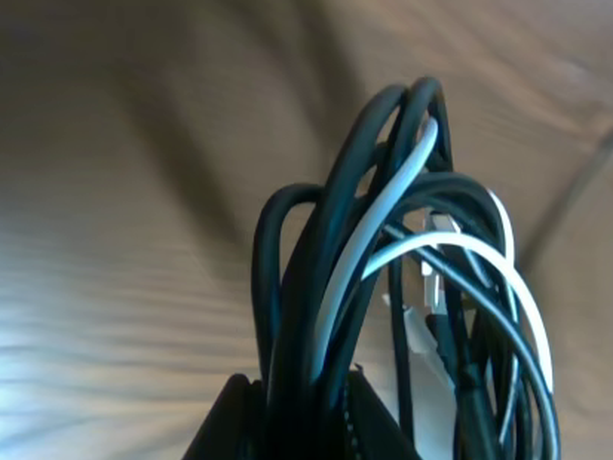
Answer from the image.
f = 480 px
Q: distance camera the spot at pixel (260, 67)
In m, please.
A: 0.189
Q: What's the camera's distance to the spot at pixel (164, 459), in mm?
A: 195
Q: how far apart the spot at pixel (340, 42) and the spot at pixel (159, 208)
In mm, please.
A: 107
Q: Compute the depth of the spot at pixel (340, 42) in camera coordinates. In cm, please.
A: 21.0
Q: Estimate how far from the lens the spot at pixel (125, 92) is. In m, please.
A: 0.160
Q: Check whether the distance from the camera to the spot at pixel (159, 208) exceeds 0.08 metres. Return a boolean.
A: True
